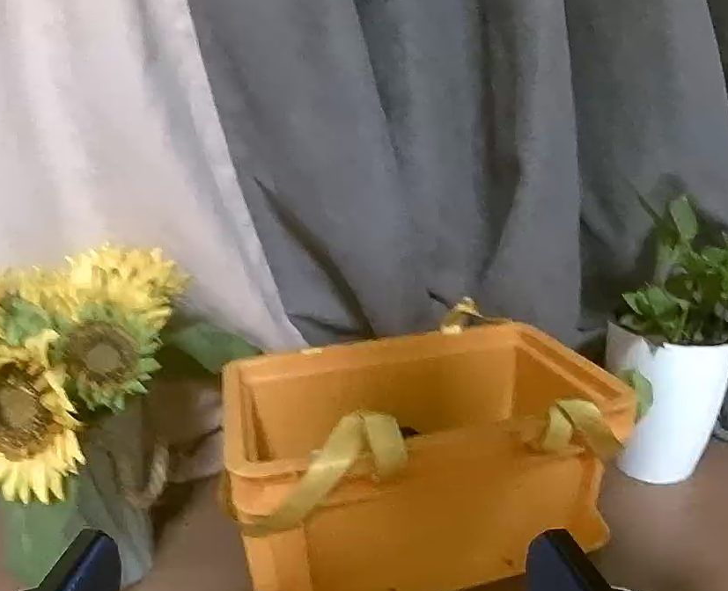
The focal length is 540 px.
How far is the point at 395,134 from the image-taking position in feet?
1.580

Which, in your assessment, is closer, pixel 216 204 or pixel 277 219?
pixel 216 204

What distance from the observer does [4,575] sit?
361mm

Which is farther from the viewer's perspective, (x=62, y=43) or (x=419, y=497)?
(x=62, y=43)

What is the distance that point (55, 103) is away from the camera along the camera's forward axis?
40.3 cm

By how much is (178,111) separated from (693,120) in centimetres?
50.1

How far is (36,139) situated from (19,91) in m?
0.050

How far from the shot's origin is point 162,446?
38.7 centimetres

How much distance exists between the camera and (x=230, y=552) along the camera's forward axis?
0.411 metres

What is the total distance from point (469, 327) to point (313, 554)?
10.49 inches

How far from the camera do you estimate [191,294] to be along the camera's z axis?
474 millimetres

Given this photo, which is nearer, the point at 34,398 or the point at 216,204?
the point at 34,398

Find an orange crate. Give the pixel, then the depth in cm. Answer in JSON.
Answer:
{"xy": [418, 492], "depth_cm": 32.5}

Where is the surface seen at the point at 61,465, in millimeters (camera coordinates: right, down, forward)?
(-162, 87, 246)

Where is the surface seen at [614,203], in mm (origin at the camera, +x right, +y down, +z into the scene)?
(277, -110, 552)

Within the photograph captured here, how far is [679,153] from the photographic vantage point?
0.482m

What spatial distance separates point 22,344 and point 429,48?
405mm

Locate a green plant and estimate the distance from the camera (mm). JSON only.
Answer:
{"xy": [689, 293], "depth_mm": 440}

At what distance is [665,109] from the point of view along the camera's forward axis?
0.472m
